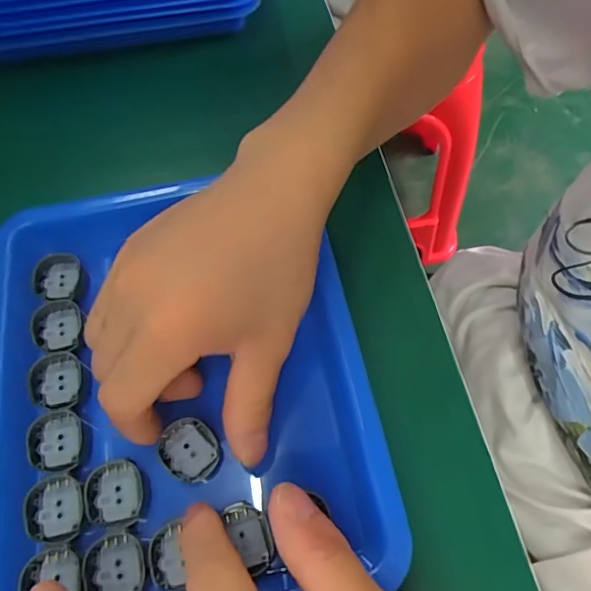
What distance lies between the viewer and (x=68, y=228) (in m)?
0.282

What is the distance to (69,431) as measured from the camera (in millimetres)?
241

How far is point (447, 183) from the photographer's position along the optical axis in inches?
35.18

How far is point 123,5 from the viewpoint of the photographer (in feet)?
1.092

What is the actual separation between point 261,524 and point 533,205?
3.682 feet

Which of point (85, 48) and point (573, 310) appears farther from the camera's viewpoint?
point (85, 48)

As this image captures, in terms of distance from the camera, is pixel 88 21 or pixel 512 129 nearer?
pixel 88 21

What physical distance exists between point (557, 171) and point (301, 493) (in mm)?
1227

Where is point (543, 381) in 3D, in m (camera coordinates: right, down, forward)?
(0.149, 0.051, 0.302)

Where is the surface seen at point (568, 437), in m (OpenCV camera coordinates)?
(0.157, 0.082, 0.290)

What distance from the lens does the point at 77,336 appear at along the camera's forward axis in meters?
0.264

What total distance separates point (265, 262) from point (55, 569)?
158mm

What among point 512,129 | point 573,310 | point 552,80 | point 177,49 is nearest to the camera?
point 573,310

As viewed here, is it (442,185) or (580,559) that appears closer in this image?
(580,559)

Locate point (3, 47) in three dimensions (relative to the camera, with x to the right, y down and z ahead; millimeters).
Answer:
(-202, -172, 350)

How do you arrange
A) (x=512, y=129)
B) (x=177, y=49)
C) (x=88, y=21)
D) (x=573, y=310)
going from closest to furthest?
1. (x=573, y=310)
2. (x=88, y=21)
3. (x=177, y=49)
4. (x=512, y=129)

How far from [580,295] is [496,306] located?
0.113 meters

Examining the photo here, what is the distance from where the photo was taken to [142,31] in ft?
1.150

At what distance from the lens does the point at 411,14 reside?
28.1 centimetres

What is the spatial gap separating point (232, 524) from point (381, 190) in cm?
18.7

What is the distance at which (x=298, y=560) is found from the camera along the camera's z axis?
0.171m

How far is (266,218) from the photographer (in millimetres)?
199

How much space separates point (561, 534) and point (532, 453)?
0.048 meters
